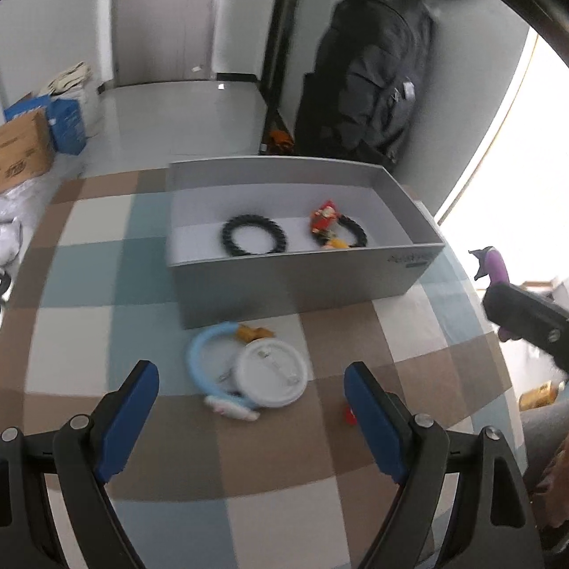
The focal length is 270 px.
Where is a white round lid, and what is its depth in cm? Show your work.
Location: (269, 369)
Edges: (241, 352), (302, 393)
Span in the image = √((302 - 241)² + (393 - 352)²) = 73 px
Real span ≈ 4.1 cm
Distance from the camera = focal length × real span / span in the image = 270 × 4.1 / 73 = 15.2 cm
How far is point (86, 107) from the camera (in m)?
0.914
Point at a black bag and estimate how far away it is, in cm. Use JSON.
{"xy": [357, 104], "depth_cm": 34.1}
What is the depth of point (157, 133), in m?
1.111
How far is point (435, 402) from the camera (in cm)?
15.4
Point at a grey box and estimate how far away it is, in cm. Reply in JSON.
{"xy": [217, 286], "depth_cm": 13.6}
